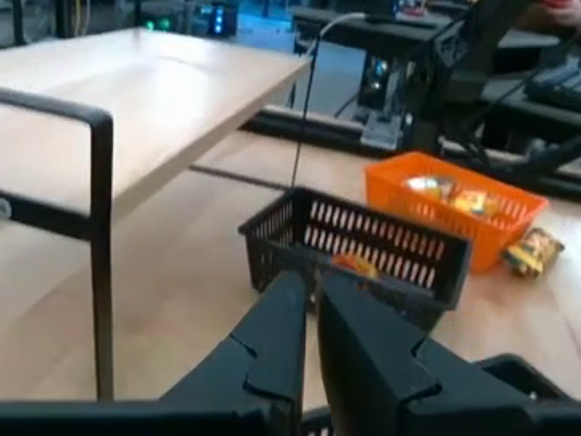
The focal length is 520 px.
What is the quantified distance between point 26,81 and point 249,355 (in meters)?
0.30

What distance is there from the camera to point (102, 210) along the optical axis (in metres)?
0.17

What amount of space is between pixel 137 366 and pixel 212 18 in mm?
3897

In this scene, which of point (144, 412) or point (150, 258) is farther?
point (150, 258)

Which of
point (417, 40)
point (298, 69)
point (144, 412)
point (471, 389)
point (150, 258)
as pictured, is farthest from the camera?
point (417, 40)

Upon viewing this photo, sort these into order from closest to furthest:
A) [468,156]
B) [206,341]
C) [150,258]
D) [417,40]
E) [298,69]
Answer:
1. [206,341]
2. [150,258]
3. [298,69]
4. [468,156]
5. [417,40]

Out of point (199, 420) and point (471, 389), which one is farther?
point (471, 389)

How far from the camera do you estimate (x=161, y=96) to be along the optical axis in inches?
12.56

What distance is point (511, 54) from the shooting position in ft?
3.92

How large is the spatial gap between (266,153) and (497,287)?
0.34 metres

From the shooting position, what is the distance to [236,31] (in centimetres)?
388.4

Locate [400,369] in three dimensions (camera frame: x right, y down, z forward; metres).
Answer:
(0.014, 0.019, 0.068)

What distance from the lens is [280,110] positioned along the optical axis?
2.721ft

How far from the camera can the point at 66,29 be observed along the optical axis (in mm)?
3402

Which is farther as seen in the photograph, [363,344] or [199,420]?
[363,344]

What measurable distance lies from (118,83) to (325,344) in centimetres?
28.7

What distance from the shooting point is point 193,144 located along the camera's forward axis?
9.91 inches

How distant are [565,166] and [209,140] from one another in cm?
68.8

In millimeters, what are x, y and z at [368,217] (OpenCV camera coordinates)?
(66, -1, 448)

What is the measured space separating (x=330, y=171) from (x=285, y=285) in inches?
22.94

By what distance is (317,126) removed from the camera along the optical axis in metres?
0.79

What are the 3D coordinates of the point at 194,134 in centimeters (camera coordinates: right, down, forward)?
(-5.0, -4.3, 26.2)

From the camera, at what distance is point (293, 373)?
0.217 ft
